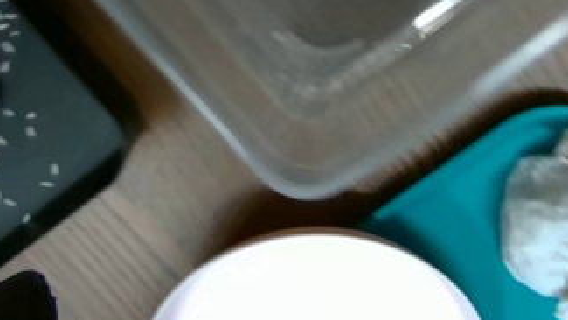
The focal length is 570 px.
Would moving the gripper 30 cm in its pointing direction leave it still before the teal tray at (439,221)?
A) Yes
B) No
B
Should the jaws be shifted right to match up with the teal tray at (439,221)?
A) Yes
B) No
A
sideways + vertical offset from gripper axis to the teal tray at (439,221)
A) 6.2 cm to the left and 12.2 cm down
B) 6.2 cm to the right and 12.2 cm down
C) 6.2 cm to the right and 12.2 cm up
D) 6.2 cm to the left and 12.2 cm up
B
